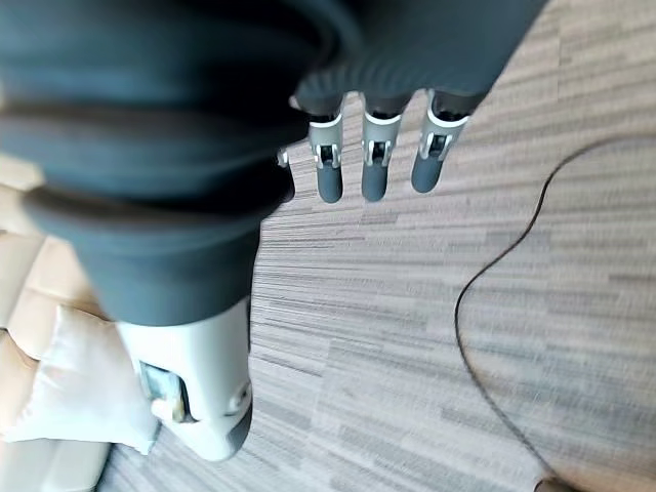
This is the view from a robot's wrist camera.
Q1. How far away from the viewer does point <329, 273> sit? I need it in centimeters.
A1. 86.8 cm.

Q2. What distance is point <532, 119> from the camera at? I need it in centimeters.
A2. 67.3 cm.

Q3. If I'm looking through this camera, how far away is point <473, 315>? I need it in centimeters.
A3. 62.2 cm.

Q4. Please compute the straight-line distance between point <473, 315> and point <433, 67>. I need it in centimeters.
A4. 63.9 cm.

